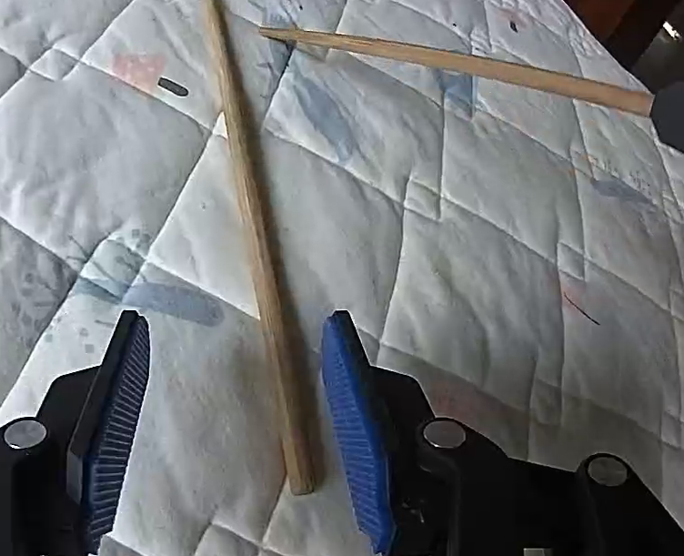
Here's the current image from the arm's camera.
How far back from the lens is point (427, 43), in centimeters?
It's about 29.6 centimeters away.
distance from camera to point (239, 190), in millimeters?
Around 193 millimeters.
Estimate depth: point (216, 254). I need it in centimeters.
Somewhere near 17.8 centimeters.
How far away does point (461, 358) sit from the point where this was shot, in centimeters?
Depth: 19.5 centimeters.
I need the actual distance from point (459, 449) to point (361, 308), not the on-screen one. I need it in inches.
I'd say 4.3 inches.
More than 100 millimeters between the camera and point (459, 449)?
No
